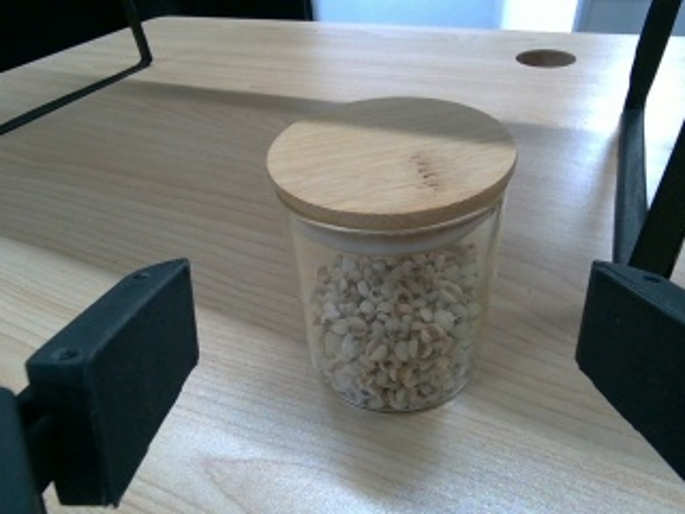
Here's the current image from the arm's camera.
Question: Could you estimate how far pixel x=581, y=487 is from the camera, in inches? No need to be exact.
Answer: 5

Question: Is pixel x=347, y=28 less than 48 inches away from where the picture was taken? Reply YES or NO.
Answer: YES

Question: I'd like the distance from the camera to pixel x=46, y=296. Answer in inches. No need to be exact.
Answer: 9

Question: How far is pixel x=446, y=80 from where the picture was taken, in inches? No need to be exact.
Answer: 15

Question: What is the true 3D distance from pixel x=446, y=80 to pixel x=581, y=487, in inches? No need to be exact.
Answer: 13

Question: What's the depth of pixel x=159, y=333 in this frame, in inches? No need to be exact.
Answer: 3

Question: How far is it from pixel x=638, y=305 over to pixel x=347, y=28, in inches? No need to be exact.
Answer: 21

